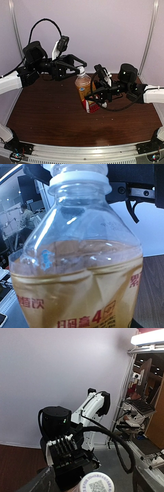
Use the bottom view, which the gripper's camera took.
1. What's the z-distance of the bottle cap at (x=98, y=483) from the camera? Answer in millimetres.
~76 millimetres
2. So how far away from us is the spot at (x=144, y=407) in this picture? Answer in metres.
~0.763 metres
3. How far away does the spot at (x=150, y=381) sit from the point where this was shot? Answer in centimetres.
~327.2 centimetres
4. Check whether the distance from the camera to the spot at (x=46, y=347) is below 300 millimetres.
no
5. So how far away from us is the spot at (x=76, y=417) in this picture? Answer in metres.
~0.363 metres
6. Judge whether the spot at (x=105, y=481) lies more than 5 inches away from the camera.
no
